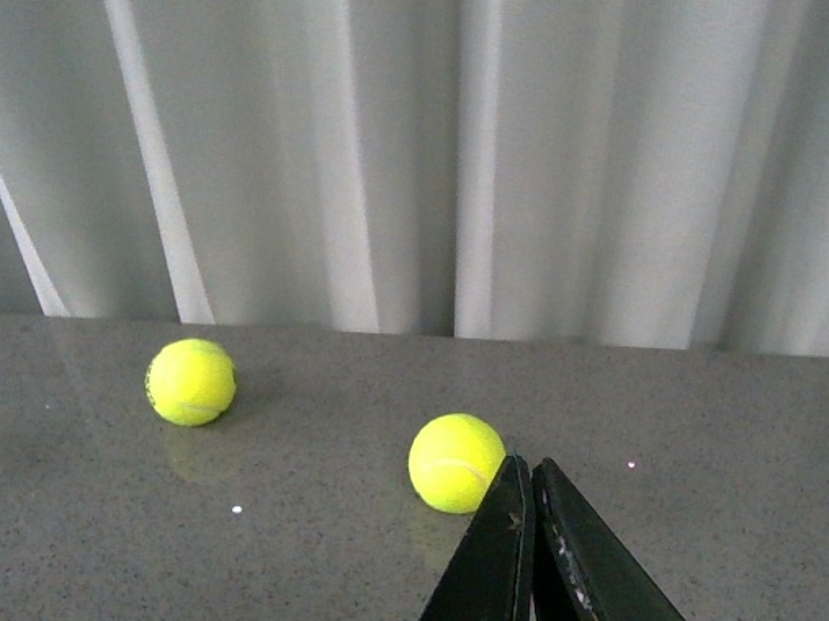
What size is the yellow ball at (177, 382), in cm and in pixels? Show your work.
True size ≈ 6.5 cm
Endpoints: (146, 382), (234, 382)
Size in pixels = 234 - 146 = 88 px
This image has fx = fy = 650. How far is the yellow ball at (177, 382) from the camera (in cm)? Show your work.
Depth = focal length * true size / size in pixels = 650 * 6.5 / 88 = 48.0 cm
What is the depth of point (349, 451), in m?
0.511
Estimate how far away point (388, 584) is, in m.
0.408
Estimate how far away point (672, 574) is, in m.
0.419
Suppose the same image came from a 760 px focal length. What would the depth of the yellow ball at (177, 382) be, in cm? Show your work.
Depth = focal length * true size / size in pixels = 760 * 6.5 / 88 = 56.1 cm
